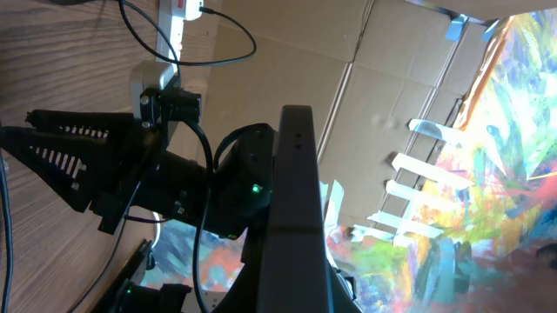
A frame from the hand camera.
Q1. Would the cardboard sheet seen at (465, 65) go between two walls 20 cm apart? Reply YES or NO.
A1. YES

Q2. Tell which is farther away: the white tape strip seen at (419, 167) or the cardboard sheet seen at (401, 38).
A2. The white tape strip

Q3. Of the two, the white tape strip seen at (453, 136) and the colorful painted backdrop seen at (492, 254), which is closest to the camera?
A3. The white tape strip

